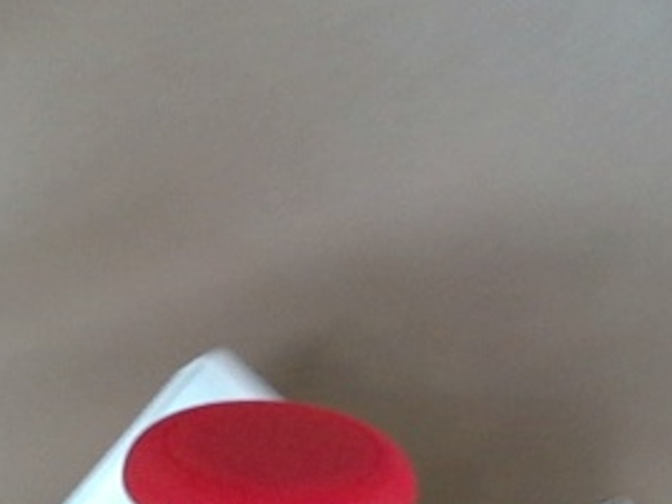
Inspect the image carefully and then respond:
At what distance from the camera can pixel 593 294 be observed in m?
0.39

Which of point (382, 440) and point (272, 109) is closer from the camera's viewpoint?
point (382, 440)

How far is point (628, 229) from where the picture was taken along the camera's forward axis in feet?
1.27

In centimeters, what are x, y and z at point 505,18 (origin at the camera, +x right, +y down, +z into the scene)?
(6.4, -8.6, 38.1)

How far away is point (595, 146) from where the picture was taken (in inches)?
15.09

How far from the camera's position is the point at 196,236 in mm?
417

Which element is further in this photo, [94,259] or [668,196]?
[94,259]

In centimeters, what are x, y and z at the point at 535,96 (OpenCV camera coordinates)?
(7.6, -5.8, 38.4)

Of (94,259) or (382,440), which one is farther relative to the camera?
(94,259)

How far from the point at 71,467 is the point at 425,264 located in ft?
0.63

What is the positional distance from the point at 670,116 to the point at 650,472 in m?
0.14

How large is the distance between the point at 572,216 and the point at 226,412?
27.2 cm

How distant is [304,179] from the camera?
405 mm

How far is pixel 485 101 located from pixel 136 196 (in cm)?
15.0

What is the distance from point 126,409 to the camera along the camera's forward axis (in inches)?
17.17

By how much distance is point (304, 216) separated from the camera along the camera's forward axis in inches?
16.04

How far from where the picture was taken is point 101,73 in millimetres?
411

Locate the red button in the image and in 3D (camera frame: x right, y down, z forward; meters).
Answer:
[269, 472], at (-0.009, 0.029, 0.127)
